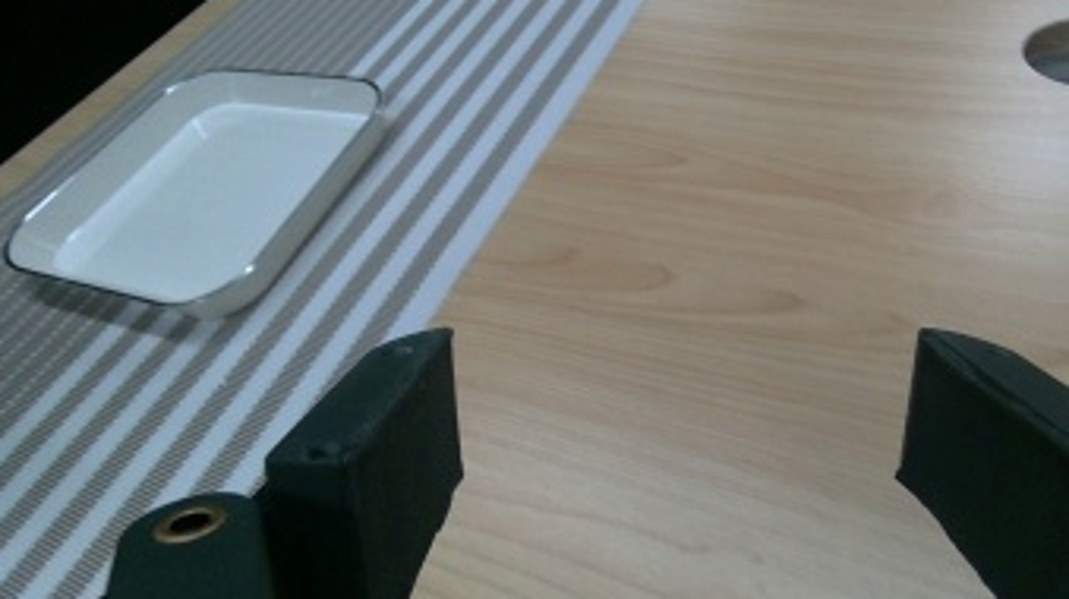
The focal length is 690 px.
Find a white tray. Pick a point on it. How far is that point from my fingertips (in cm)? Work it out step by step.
Where the fingertips would meet: pixel (680, 370), depth ≈ 11.2 cm
White tray: pixel (175, 225), depth ≈ 33.6 cm
Ahead = object depth - fingertip depth = 33.6 - 11.2 = 22.4 cm
Right of the fingertips ≈ -23.1 cm
Down from the fingertips ≈ -5.8 cm
Straight-line distance = √(ahead² + right² + down²) = √(22.4² + (-23.1)² + (-5.8)²) = 32.7 cm
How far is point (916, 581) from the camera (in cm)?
18.4
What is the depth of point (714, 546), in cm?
19.9
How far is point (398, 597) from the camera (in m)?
0.08
